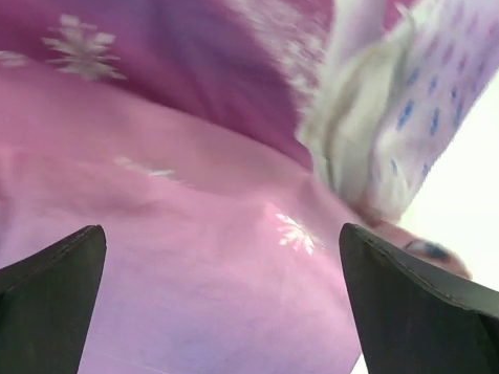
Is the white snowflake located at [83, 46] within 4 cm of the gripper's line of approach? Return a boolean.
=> False
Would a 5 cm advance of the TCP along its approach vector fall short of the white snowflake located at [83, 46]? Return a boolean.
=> True
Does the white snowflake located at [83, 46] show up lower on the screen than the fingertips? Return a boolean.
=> False
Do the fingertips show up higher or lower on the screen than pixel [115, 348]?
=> Higher
